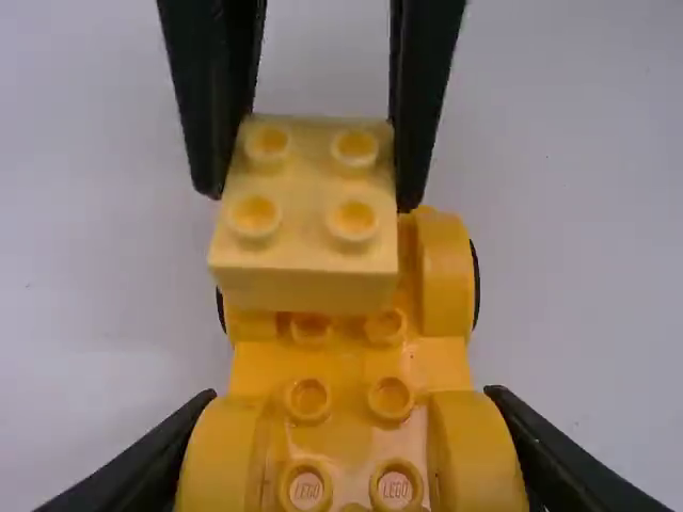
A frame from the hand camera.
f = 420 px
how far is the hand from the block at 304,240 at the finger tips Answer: Roughly 4.4 centimetres.
